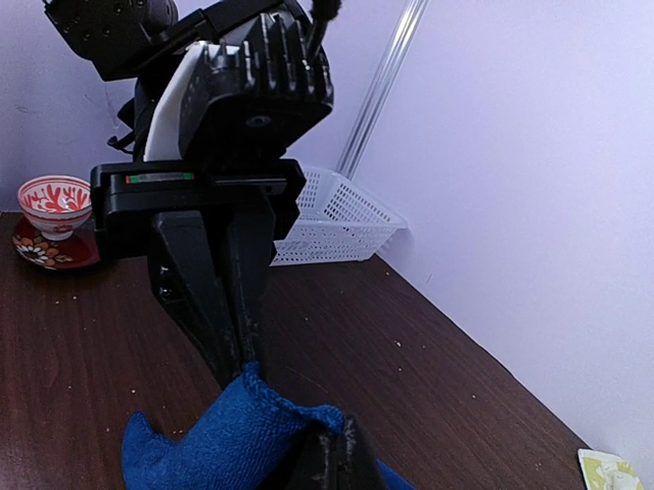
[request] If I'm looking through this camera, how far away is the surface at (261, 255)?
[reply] 13.8 centimeters.
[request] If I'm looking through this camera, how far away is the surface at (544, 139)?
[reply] 48.7 centimeters.
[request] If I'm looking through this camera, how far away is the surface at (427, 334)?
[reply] 53.9 centimeters.
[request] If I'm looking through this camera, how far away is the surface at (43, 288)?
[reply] 29.7 centimeters.
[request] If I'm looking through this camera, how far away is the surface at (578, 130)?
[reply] 44.0 centimeters.
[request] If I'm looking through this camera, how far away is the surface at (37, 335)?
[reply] 24.8 centimeters.
